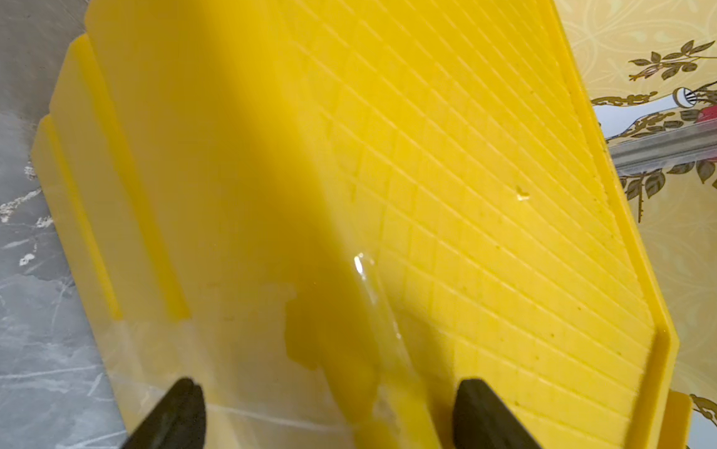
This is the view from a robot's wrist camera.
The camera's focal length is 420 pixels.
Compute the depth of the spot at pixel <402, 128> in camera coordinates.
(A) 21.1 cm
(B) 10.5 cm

B

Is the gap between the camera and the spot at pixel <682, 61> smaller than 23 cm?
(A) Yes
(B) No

B

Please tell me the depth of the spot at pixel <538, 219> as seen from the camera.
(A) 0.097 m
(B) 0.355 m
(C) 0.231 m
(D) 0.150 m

D

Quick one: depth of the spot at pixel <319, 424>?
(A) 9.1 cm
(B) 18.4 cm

A

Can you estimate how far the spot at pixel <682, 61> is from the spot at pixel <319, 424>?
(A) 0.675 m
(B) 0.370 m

A

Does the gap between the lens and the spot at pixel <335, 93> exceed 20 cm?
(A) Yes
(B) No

B

